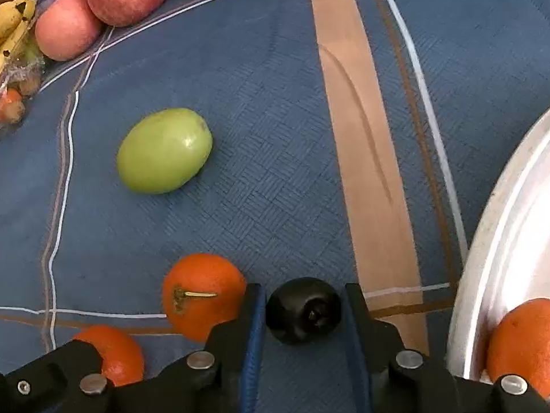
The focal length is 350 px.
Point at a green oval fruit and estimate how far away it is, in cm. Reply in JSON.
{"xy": [165, 149], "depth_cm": 15.2}
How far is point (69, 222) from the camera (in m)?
0.197
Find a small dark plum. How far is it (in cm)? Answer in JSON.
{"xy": [304, 310], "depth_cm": 12.1}
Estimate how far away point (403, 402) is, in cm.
6.8
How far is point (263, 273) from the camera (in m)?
0.149
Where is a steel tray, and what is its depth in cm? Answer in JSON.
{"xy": [484, 223], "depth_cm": 10.1}
